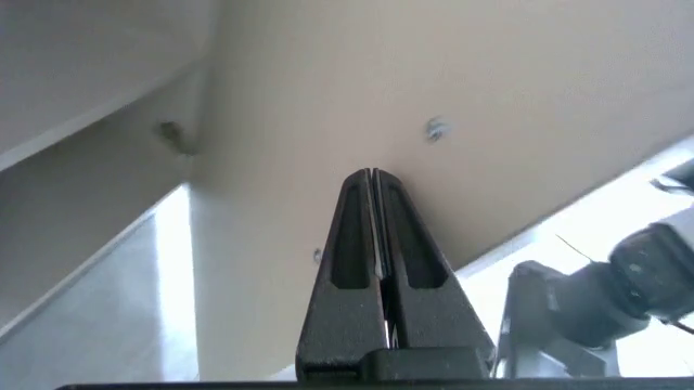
**Question:** Range to the spot at <120, 290>? Give it in inches.
**Answer:** about 24 in

**Question:** I want the depth gap: how far behind the spot at <33, 246> is the spot at <168, 267>? Give it in inches.
**Answer:** about 8 in

**Question:** In this picture, how far from the camera is the spot at <135, 241>? Give it in inches.
**Answer:** about 26 in

**Question:** How far into the scene is the spot at <177, 217>, counting from the camera? Give it in inches.
**Answer:** about 28 in

**Question:** Can you tell how far the spot at <179, 239> is from the camera? Give it in inches.
**Answer:** about 28 in

